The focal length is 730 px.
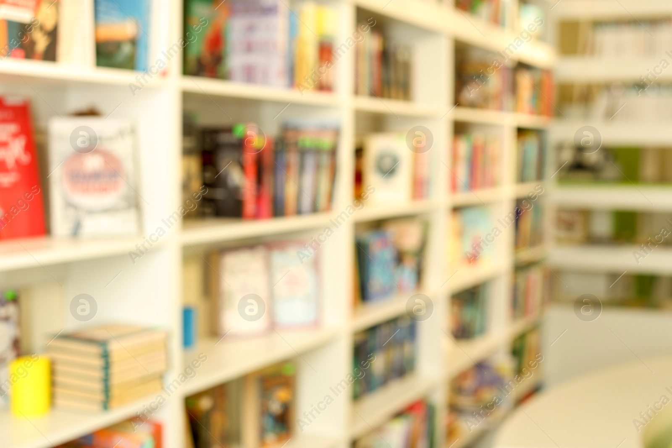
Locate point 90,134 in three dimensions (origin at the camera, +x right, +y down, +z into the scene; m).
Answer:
(-0.59, -0.22, 1.78)

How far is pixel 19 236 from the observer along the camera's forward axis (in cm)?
172

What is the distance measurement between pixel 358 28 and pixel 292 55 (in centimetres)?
54

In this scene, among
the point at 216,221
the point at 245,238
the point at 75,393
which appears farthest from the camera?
the point at 245,238

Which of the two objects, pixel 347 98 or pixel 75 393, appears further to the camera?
pixel 347 98

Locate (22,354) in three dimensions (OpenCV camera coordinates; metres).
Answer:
(-0.79, 0.33, 1.85)

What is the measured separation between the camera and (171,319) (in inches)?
73.2

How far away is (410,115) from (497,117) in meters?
0.79

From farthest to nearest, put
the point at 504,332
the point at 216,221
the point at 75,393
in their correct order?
the point at 504,332
the point at 216,221
the point at 75,393

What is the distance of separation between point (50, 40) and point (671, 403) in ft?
5.83

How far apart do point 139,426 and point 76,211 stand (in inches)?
22.6

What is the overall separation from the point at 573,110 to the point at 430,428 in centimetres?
232

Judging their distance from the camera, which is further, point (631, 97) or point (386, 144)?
point (631, 97)

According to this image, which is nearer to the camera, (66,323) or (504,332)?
(66,323)

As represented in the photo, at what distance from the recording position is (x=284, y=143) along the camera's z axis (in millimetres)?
2252

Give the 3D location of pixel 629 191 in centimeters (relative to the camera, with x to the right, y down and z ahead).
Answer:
(171, -19, 428)

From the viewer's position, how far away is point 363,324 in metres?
2.62

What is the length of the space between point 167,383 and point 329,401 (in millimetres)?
814

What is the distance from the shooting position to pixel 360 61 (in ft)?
8.64

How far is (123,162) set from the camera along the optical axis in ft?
5.89

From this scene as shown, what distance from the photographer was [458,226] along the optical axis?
346 centimetres

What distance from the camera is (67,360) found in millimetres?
1738

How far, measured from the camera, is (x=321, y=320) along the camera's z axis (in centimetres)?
254
